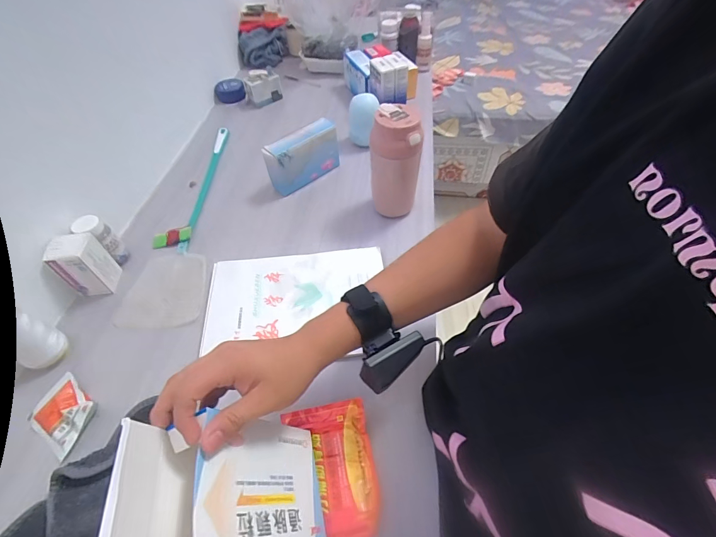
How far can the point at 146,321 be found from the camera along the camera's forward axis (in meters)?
0.50

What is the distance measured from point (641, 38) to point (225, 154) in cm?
73.9

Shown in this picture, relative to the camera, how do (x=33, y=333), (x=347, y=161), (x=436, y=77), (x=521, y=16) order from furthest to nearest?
(x=521, y=16) > (x=436, y=77) > (x=347, y=161) > (x=33, y=333)

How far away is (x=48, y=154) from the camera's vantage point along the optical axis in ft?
5.28

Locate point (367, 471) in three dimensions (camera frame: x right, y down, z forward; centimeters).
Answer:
(1.1, 21.9, 38.4)

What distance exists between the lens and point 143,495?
10.32 inches

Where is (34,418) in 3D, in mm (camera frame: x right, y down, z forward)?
(-392, 183, 433)

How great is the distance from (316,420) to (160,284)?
1.078 feet

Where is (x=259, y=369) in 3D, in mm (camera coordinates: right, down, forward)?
(-82, 84, 298)

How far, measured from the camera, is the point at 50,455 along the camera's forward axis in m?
0.41

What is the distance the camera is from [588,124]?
0.744ft

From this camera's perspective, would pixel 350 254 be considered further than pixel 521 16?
No

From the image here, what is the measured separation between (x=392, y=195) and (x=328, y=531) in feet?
1.49

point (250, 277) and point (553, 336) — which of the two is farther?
point (250, 277)

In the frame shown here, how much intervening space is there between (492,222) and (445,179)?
4.908ft

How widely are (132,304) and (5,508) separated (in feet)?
0.82

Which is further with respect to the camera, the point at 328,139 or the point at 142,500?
the point at 328,139

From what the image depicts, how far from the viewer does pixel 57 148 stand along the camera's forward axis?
1.60m

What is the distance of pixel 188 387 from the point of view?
0.28 metres

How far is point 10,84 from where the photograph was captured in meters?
1.37

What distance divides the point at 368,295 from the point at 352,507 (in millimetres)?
219

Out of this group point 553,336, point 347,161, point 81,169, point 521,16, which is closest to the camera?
point 553,336

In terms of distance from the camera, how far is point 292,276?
21.32 inches
